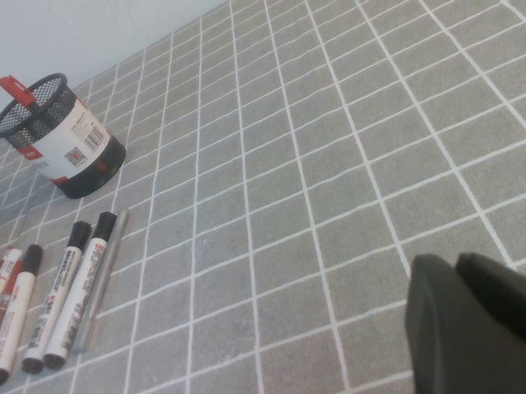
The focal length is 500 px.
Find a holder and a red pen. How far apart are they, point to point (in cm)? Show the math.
Holder: pixel (62, 135), depth ≈ 48.1 cm
Red pen: pixel (18, 89), depth ≈ 48.0 cm
Offset across the image ≈ 6.0 cm
Depth offset = 48.1 - 48.0 = 0.1 cm
Total distance = √(offset across the image² + depth offset²) = √(6.0² + 0.1²) = 6.0 cm
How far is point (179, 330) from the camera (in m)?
0.334
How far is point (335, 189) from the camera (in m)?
0.350
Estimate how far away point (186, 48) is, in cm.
66.9
